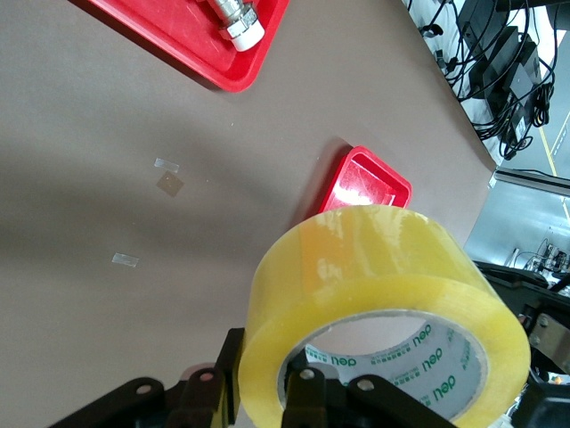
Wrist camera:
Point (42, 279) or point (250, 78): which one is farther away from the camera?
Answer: point (250, 78)
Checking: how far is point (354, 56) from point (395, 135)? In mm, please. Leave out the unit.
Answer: 220
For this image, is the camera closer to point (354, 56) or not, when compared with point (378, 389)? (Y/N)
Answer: N
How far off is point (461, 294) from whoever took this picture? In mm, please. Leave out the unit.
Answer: 111
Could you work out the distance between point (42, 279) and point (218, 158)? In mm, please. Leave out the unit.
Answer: 259
